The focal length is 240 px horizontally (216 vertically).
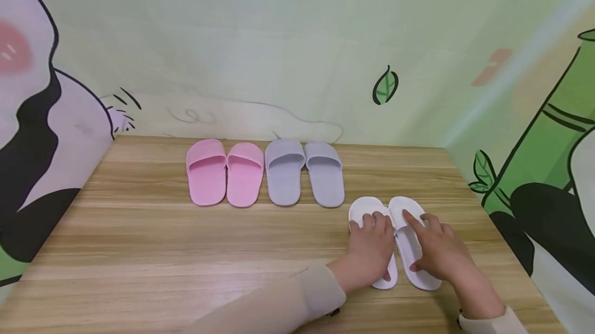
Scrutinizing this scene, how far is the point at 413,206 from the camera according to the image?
58.9 centimetres

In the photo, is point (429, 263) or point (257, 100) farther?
point (257, 100)

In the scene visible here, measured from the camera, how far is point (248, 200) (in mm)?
576

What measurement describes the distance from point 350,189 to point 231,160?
32.6cm

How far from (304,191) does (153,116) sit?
44.7cm

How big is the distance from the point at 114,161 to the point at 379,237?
2.183 feet

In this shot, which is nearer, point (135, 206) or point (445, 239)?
point (445, 239)

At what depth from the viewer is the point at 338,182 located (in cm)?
63.4

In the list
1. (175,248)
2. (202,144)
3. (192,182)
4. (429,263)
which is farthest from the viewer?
(202,144)

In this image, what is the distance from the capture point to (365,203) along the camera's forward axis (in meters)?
0.60

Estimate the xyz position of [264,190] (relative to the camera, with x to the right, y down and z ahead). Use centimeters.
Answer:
(-9.3, 6.4, 60.4)

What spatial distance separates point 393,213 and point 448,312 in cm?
22.5

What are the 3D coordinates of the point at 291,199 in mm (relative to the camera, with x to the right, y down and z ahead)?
(-25, 88, 590)

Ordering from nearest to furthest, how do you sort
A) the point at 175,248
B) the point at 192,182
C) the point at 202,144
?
the point at 175,248 → the point at 192,182 → the point at 202,144

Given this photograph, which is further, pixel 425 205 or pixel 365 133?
pixel 365 133

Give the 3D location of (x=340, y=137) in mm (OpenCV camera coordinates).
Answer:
(119, -102, 738)

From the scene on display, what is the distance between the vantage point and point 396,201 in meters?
0.61

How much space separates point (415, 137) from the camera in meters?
0.73

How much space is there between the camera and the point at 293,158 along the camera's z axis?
2.147 ft

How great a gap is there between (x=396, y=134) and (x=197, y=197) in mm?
587

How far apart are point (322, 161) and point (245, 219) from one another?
10.35 inches

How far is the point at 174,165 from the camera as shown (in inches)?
24.70

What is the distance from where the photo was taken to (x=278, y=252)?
0.51m
